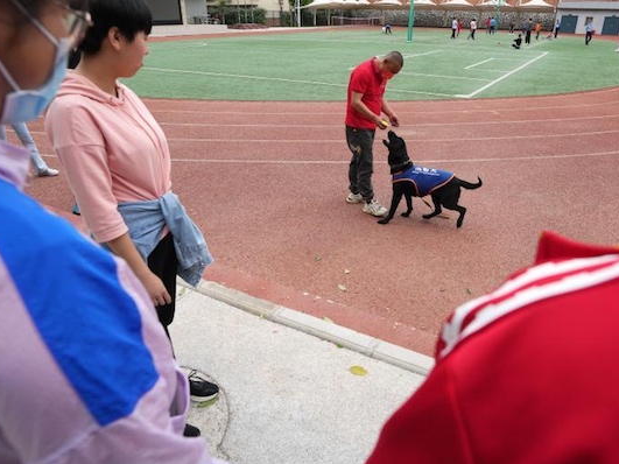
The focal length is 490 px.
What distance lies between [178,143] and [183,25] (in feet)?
140

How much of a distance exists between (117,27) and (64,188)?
4.98 metres

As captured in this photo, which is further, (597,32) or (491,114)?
(597,32)

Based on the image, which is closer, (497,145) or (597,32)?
(497,145)

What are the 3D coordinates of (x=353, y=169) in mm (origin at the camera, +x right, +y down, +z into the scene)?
(524, -723, 5687)

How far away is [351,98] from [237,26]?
5041cm

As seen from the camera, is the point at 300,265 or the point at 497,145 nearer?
the point at 300,265

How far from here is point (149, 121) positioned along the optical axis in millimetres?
2192

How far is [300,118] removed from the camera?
34.1ft

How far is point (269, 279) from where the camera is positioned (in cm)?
414

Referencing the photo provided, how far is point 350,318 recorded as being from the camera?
3494mm

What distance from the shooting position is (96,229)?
1.97 m

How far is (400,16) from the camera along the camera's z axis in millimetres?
58649

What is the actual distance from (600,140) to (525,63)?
14.2 m

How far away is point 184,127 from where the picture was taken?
9620mm

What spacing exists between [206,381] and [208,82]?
14.0 metres

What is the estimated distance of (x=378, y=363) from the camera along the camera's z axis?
2.96 m

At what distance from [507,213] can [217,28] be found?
155 ft

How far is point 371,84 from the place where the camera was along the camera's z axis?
5266 millimetres

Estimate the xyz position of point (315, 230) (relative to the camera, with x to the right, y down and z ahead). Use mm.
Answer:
(70, -17, 5140)

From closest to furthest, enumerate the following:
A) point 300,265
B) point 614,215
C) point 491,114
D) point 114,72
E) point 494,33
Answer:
point 114,72
point 300,265
point 614,215
point 491,114
point 494,33

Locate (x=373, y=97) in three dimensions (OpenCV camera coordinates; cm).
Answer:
(71, -148, 537)

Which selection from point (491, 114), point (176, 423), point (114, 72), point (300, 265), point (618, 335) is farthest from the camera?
point (491, 114)
